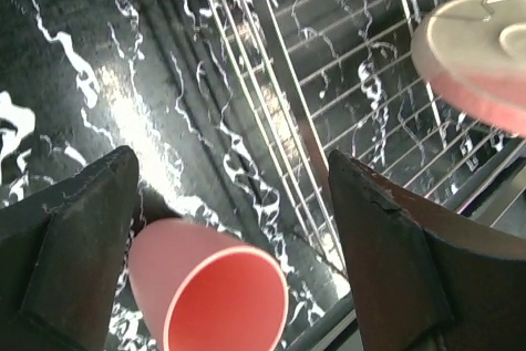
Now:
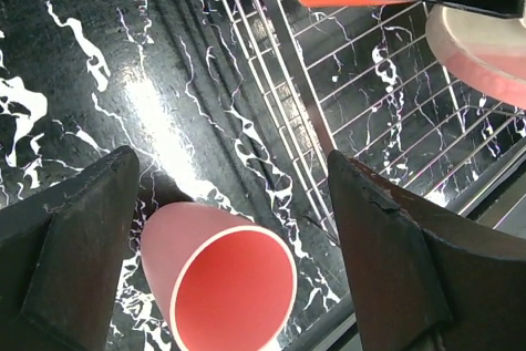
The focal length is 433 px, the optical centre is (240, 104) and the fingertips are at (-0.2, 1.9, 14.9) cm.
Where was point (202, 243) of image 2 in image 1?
[196, 264]
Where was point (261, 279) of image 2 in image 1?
[253, 299]
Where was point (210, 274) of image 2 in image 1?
[205, 294]
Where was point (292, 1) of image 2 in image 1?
[283, 18]
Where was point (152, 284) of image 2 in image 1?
[140, 302]
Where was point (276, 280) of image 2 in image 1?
[269, 302]
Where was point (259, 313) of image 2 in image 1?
[252, 336]
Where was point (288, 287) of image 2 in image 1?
[280, 308]
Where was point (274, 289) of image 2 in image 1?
[267, 311]
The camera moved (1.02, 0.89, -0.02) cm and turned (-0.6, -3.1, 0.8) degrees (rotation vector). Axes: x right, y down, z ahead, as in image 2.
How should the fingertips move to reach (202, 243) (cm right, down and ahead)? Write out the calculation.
In image 1: (196, 264)
Lens distortion: small
With the camera's turn undone = (196, 264) rotated by (0.6, 3.1, -0.8) degrees = (222, 259)
Disparity in x = 222 - 202 = 20 px
Pixels from centre = 222 - 240 = -18 px
Depth = (focal length * move right - pixels from centre * move ahead) / disparity = (433 * 1.02 - (-18) * (-0.02)) / 20 = (441.66 - 0.36) / 20 = 441.3 / 20 = 22.1 cm
Right of the camera = (x - centre x) * depth / focal length = (202 - 240) * 22.1 / 433 = -1.9 cm
Down from the camera = (y - centre y) * depth / focal length = (243 - 104) * 22.1 / 433 = 7.1 cm
From the fingertips = (right, down, depth) - fingertips = (-1.9, 7.1, 22.1) - (-0.2, 1.9, 14.9) = (-1.7, 5.2, 7.2) cm
If I closed now, would that point be between the fingertips? no
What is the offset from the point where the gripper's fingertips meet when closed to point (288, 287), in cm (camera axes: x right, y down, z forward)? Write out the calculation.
In image 1: (280, 308)
Lens distortion: small
With the camera's turn undone = (280, 308) rotated by (0.6, 3.1, -0.8) degrees = (306, 303)
Disparity in x = 306 - 288 = 18 px
Pixels from centre = 306 - 240 = 66 px
Depth = (focal length * move right - pixels from centre * move ahead) / disparity = (433 * 1.02 - 66 * (-0.02)) / 18 = (441.66 - (-1.32)) / 18 = 442.98 / 18 = 24.6 cm
Right of the camera = (x - centre x) * depth / focal length = (288 - 240) * 24.6 / 433 = 2.7 cm
Down from the camera = (y - centre y) * depth / focal length = (287 - 104) * 24.6 / 433 = 10.4 cm
From the fingertips = (right, down, depth) - fingertips = (2.7, 10.4, 24.6) - (-0.2, 1.9, 14.9) = (2.9, 8.5, 9.7) cm
If I closed now, would that point be between the fingertips? no
